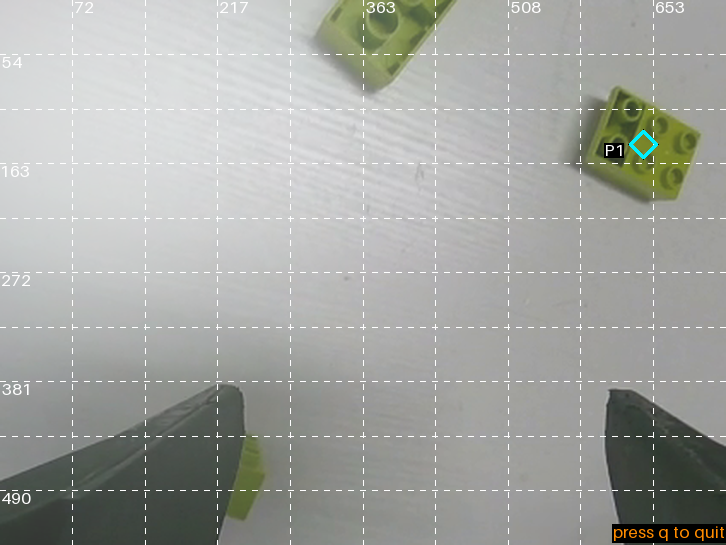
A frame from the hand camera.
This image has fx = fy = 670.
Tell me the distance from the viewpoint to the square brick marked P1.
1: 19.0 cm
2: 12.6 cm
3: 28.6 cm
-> 3
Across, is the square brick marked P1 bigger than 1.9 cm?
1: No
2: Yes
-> 2
